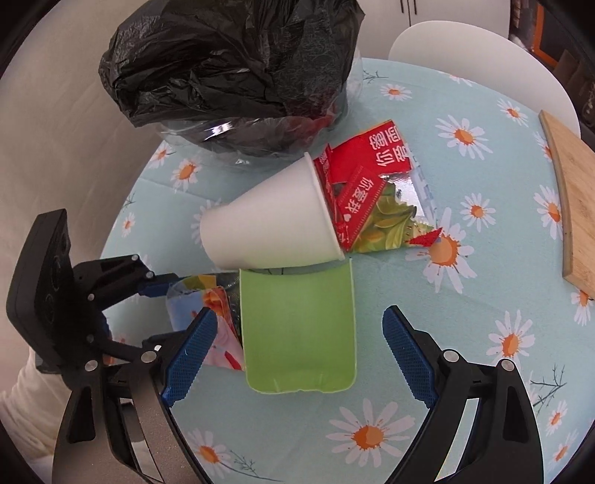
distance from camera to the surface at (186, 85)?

around 3.5 in

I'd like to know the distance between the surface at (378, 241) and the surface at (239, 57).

around 5.8 in

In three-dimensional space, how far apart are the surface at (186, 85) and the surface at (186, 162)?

around 8.5 in

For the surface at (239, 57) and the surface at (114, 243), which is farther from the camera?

the surface at (114, 243)

